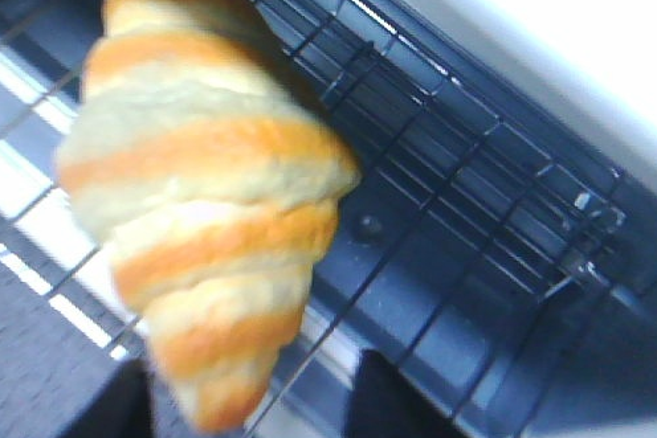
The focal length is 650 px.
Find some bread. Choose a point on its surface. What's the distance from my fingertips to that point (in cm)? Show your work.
Where the fingertips would meet: pixel (260, 403), depth ~ 11.7 cm
Bread: pixel (203, 167), depth ~ 16.0 cm
Forward = object depth - fingertip depth = 16.0 - 11.7 = 4.3 cm
Right of the fingertips ~ -1.4 cm
Down from the fingertips ~ -4.7 cm
Straight-line distance = sqrt(forward**2 + right**2 + down**2) = sqrt(4.3**2 + (-1.4)**2 + (-4.7)**2) = 6.5 cm
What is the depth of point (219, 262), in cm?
16.3
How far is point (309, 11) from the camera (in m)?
0.292
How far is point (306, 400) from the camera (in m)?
0.229
